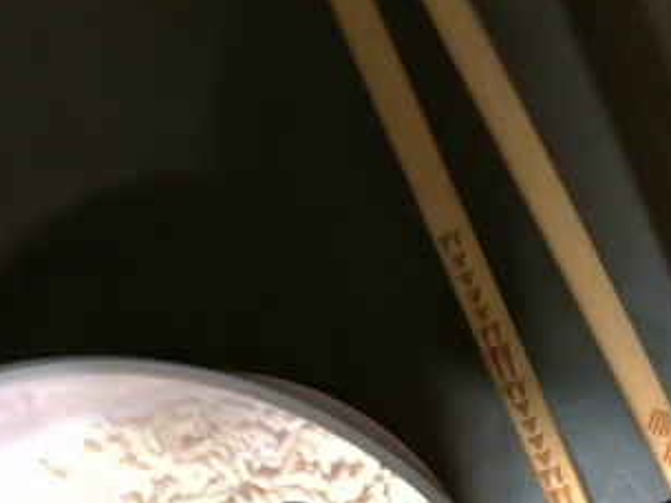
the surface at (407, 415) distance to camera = 139 millimetres
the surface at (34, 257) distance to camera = 151 millimetres
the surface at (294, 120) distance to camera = 141 millimetres
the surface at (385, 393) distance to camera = 139 millimetres
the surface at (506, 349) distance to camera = 130 millimetres
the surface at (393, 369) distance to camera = 139 millimetres
